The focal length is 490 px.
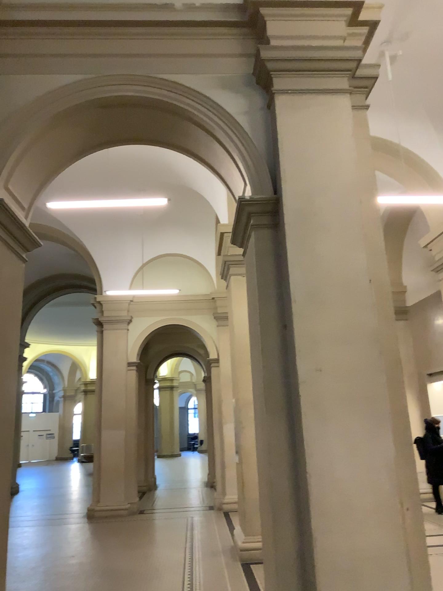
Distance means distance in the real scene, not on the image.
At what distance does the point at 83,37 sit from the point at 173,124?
35.2 inches

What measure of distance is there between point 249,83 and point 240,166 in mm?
708

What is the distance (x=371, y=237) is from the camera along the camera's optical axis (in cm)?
328

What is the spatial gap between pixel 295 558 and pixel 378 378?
115 cm

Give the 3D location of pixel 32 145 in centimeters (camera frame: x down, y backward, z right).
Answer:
(-103, -354, -136)

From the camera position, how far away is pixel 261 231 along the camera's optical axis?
132 inches

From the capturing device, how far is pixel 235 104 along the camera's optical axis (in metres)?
3.61

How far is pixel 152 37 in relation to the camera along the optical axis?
369 centimetres

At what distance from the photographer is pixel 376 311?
306cm

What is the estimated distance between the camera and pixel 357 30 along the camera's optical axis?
3.67 m

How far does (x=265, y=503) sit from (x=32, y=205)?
2.85 m

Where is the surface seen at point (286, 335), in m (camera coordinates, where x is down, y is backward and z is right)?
(0.28, -3.03, 0.40)

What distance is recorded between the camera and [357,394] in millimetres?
2889

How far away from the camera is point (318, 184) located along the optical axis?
325 cm

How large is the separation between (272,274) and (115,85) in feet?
5.94

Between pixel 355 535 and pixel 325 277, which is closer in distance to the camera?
pixel 355 535

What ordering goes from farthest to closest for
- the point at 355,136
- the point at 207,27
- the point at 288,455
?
1. the point at 207,27
2. the point at 355,136
3. the point at 288,455

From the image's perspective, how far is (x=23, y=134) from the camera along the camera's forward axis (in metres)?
3.46

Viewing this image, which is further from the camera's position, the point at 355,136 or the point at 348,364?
the point at 355,136

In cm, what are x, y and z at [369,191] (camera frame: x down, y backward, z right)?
(-68, -342, 104)

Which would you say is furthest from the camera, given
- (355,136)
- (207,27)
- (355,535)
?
(207,27)

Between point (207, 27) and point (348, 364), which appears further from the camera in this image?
point (207, 27)

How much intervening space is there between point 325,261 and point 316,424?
39.6 inches
